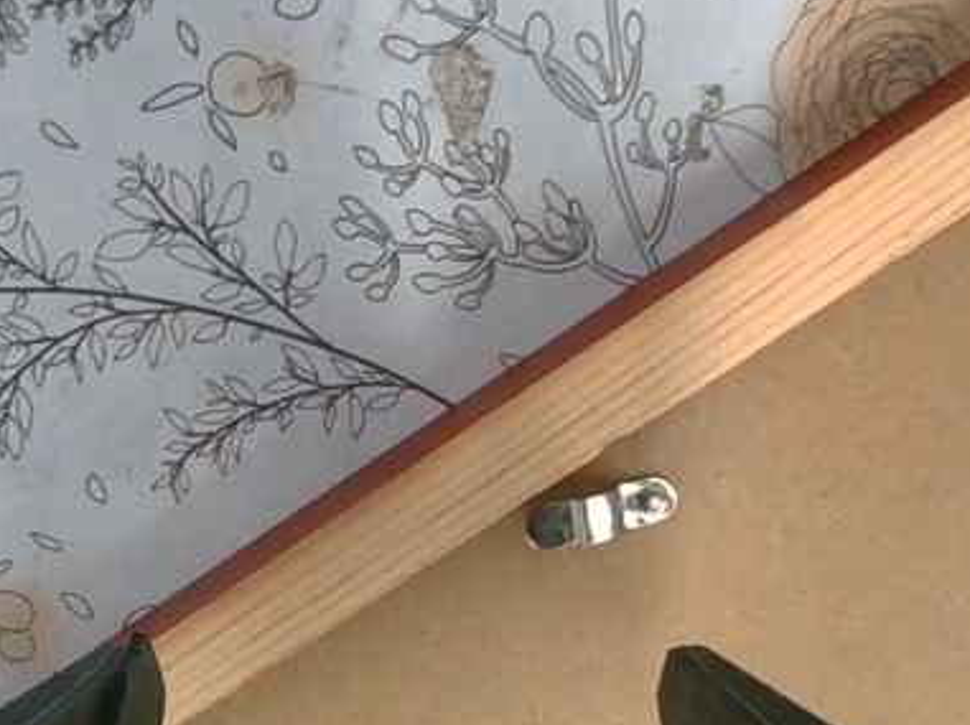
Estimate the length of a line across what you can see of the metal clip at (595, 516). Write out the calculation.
True size: about 2.5 cm
Edge pixels: (525, 534), (678, 496)
Apparent size = sqrt((678 - 525)^2 + (534 - 496)^2) = 158 px
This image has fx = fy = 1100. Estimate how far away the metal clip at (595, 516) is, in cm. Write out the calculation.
Depth = focal length * true size / apparent size = 1100 * 2.5 / 158 = 17.4 cm
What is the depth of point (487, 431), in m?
0.16
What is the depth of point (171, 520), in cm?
17.9
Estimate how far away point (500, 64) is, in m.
0.16
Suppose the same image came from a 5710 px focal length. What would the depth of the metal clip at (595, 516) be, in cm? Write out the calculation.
Depth = focal length * true size / apparent size = 5710 * 2.5 / 158 = 90.3 cm
